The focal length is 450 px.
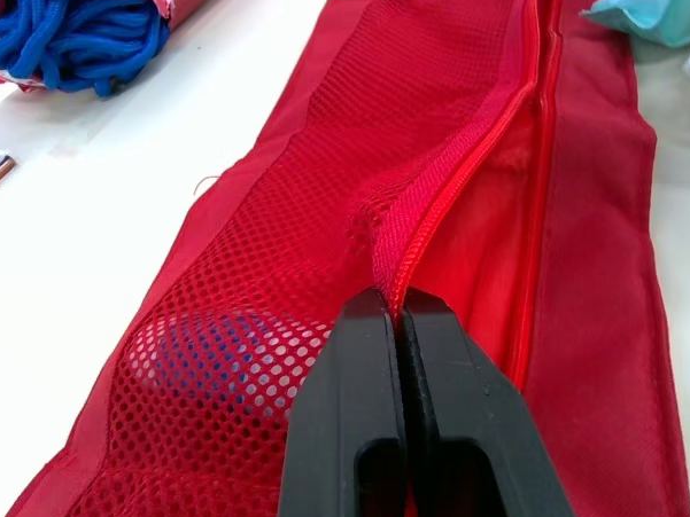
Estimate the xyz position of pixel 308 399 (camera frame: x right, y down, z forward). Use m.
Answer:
(-0.005, 0.020, 0.063)

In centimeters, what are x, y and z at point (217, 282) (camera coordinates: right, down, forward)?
(-3.9, 0.7, 13.7)

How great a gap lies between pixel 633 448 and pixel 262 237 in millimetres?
116

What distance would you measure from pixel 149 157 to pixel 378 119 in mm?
147

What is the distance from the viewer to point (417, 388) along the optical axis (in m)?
0.065

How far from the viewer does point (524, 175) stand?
0.153m

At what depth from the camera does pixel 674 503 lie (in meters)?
0.094

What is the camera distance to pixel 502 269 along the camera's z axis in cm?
13.4

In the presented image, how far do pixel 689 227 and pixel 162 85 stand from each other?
32.5cm

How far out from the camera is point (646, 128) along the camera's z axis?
15.9 centimetres

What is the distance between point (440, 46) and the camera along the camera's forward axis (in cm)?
20.4

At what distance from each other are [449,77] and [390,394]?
0.529 ft

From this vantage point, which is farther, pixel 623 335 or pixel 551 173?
pixel 551 173

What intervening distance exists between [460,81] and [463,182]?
0.088m

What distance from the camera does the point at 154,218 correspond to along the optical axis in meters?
0.216

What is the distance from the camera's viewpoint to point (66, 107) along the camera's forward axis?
34.8cm

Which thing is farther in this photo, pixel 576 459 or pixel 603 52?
pixel 603 52

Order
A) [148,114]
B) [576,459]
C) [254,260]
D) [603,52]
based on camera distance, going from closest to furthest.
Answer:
1. [576,459]
2. [254,260]
3. [603,52]
4. [148,114]

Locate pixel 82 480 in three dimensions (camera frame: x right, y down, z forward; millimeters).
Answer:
(-66, 56, 112)

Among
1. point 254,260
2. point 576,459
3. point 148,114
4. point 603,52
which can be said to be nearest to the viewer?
point 576,459

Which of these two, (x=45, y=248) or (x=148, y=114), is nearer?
(x=45, y=248)

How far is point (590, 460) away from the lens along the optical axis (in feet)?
0.334

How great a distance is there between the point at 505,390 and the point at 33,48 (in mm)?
344
